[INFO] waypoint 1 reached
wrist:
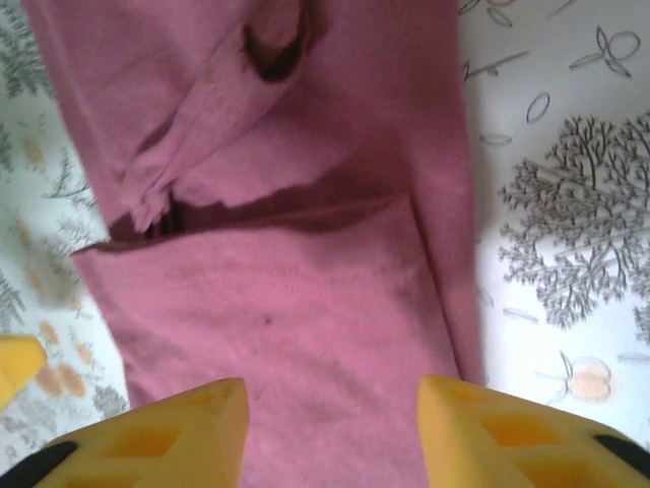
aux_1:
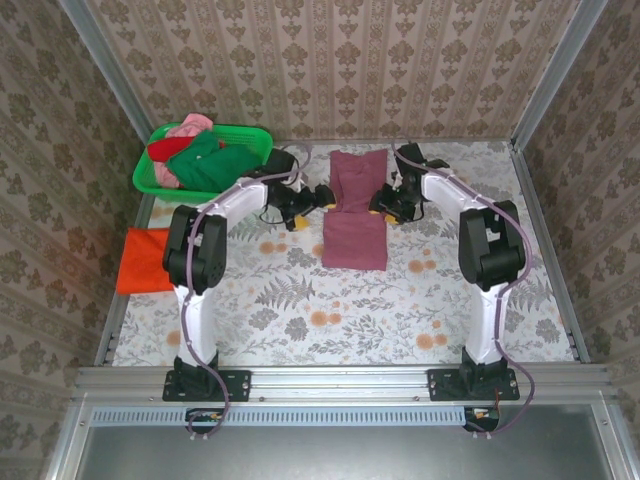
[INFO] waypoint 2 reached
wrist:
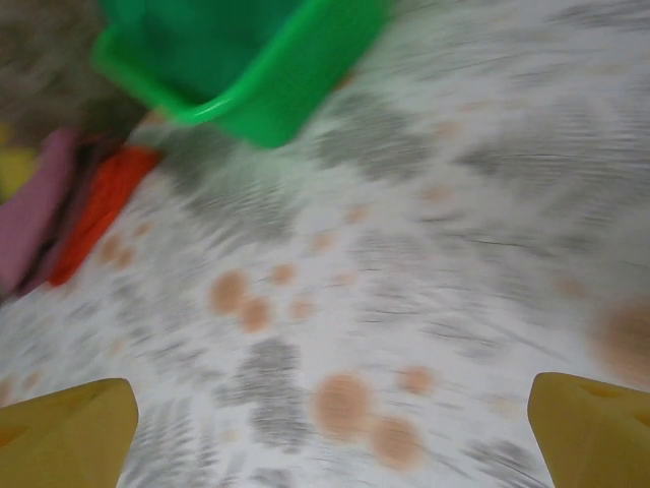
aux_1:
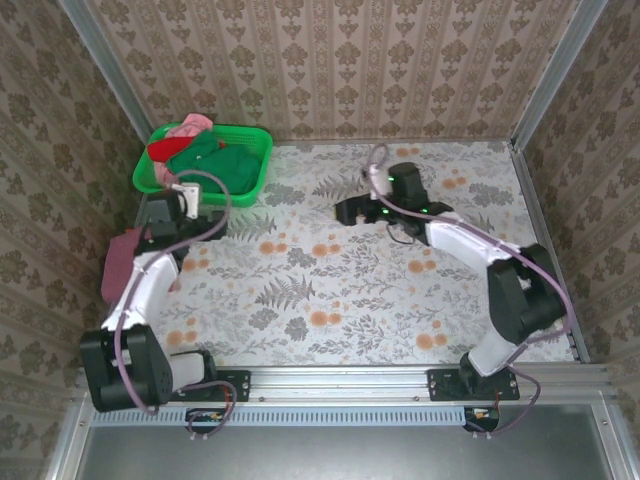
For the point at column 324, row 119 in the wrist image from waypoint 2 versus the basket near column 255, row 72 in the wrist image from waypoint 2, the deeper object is the point at column 324, row 119 in the wrist image from waypoint 2.
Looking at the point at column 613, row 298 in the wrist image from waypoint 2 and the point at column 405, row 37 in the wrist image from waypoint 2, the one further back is the point at column 405, row 37 in the wrist image from waypoint 2.
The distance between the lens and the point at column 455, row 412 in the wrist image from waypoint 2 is 22.4 centimeters.
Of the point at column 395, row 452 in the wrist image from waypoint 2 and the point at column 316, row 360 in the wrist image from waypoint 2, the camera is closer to the point at column 395, row 452 in the wrist image from waypoint 2.
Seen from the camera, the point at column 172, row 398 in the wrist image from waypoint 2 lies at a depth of 32.7 centimeters.
